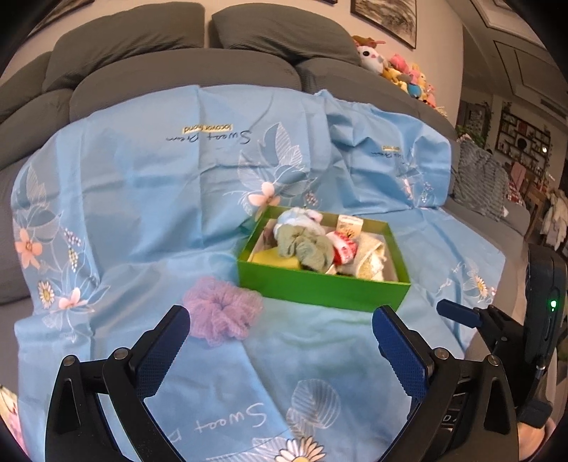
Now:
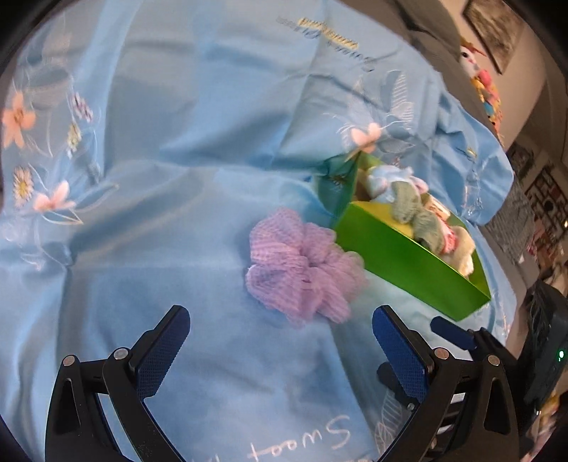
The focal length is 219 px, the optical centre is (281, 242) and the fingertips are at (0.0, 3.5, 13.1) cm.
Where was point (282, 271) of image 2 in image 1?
[203, 315]
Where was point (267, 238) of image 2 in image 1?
[192, 298]
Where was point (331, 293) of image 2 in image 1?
[227, 322]
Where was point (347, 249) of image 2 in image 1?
[251, 289]
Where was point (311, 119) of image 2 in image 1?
[216, 202]
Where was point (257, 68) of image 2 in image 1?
[166, 184]
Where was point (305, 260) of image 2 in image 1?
[216, 305]
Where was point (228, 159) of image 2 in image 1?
[174, 249]
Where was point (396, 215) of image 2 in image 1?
[281, 253]
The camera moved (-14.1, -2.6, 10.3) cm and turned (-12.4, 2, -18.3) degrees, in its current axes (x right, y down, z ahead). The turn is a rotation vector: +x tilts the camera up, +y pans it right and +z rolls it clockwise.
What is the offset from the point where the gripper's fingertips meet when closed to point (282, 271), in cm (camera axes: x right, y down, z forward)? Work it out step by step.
Match in image 1: (203, 315)
Lens distortion: too large to triangulate
Depth ≈ 17.4 cm
Right of the camera = (x - centre x) * depth / focal length = (282 - 281) * 17.4 / 219 = 0.1 cm
Down from the camera = (y - centre y) * depth / focal length = (271 - 242) * 17.4 / 219 = 2.3 cm
From the fingertips = (right, down, depth) - fingertips = (0.1, 2.3, 17.4) - (0.0, 3.5, 13.1) = (0.1, -1.2, 4.3) cm
Would the fingertips close on that exact spot? no
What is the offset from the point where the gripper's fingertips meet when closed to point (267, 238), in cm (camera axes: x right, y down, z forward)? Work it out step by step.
Match in image 1: (192, 298)
Lens distortion: too large to triangulate
Depth ≈ 19.8 cm
Right of the camera = (x - centre x) * depth / focal length = (267 - 281) * 19.8 / 219 = -1.3 cm
Down from the camera = (y - centre y) * depth / focal length = (238 - 242) * 19.8 / 219 = -0.4 cm
From the fingertips = (right, down, depth) - fingertips = (-1.3, -0.4, 19.8) - (0.0, 3.5, 13.1) = (-1.3, -3.9, 6.7) cm
Would the fingertips close on that exact spot? no
